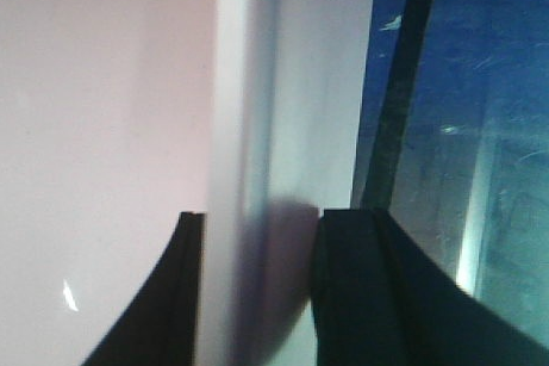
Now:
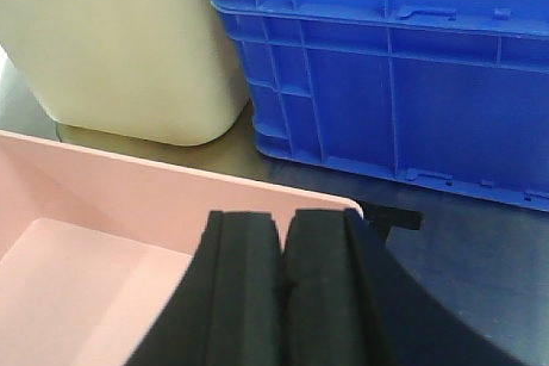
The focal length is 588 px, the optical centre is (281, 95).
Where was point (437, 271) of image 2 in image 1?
[505, 1]
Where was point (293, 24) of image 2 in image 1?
out of view
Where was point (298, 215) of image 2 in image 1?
on the gripper
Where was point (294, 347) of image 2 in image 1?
on the gripper
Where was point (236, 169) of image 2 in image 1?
out of view
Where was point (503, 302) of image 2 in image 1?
out of view
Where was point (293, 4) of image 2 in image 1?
out of view
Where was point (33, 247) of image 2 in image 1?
hidden
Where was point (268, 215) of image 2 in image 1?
on the gripper
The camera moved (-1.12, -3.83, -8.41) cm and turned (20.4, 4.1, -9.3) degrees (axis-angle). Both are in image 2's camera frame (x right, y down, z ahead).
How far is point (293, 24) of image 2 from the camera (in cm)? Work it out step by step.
Match in image 1: out of view, so can't triangulate
Depth by eye: about 42.2 cm
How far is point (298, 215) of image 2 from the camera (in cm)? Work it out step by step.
Match in image 1: it moves with the camera, so can't triangulate
Depth by eye: about 11.6 cm
